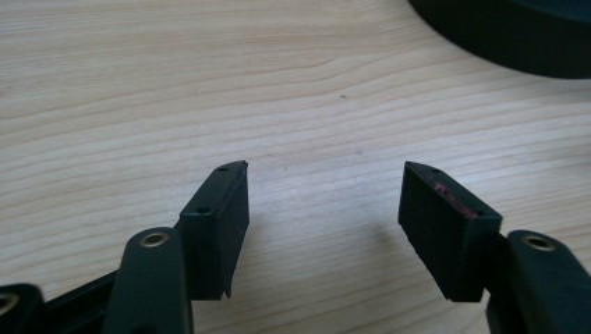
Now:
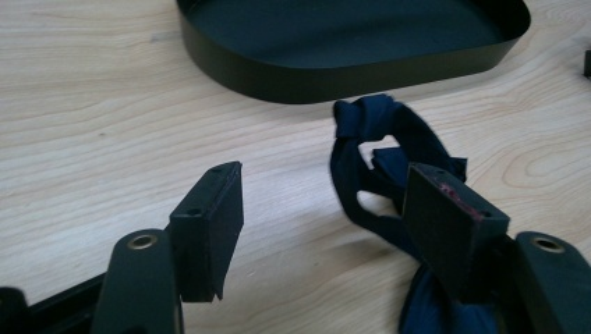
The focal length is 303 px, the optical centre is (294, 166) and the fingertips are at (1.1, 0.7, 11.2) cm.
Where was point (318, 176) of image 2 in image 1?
out of view
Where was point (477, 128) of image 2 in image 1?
out of view
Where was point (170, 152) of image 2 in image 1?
[423, 125]
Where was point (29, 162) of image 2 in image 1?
[277, 120]
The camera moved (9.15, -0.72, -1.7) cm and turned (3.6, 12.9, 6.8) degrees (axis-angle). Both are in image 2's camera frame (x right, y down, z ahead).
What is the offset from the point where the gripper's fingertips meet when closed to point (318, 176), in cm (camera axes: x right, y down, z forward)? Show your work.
Match in image 1: out of view, so can't triangulate
Depth ≈ 16.9 cm
Right of the camera = (x − centre x) × depth / focal length = (318 − 294) × 16.9 / 303 = 1.3 cm
Down from the camera = (y − centre y) × depth / focal length = (176 − 166) × 16.9 / 303 = 0.6 cm
Offset = (right, down, depth) − fingertips = (1.3, 0.6, 16.9) − (1.1, 0.7, 11.2) = (0.2, -0.1, 5.7) cm
If I closed now, would that point be between the fingertips? no
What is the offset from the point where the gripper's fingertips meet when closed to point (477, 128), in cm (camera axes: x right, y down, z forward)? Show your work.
Match in image 1: out of view, so can't triangulate
Depth ≈ 21.1 cm
Right of the camera ≈ 12.9 cm
Down from the camera ≈ -2.7 cm
Offset = (right, down, depth) − fingertips = (12.9, -2.7, 21.1) − (1.1, 0.7, 11.2) = (11.8, -3.4, 9.9) cm
If I closed now, would that point be between the fingertips? no
